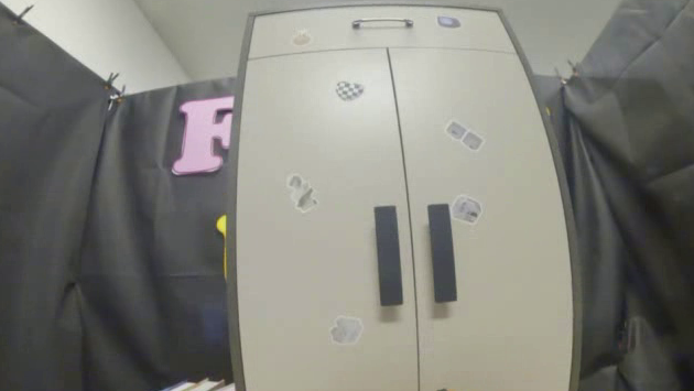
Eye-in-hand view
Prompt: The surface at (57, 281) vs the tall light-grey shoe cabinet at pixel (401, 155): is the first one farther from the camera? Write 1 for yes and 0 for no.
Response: 1

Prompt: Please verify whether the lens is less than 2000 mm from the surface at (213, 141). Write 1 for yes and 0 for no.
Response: 1

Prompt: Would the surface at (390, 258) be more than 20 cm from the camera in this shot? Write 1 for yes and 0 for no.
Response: 1

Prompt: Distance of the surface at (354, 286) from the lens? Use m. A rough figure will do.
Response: That's 0.48 m.

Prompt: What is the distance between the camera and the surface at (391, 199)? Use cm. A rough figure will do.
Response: 51 cm, roughly.

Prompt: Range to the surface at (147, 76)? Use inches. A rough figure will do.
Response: 80 in from the camera.

